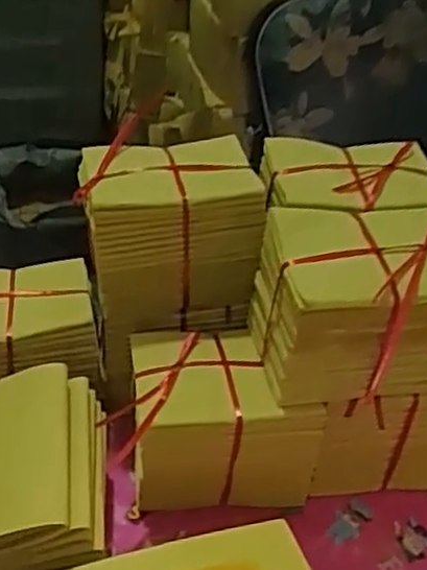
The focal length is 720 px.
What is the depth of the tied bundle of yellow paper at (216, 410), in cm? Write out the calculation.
Edges: (137, 442), (321, 442)
Actual size: about 17.5 cm
Apparent size = 321 - 137 = 184 px
Depth = focal length * actual size / apparent size = 720 * 17.5 / 184 = 68.5 cm
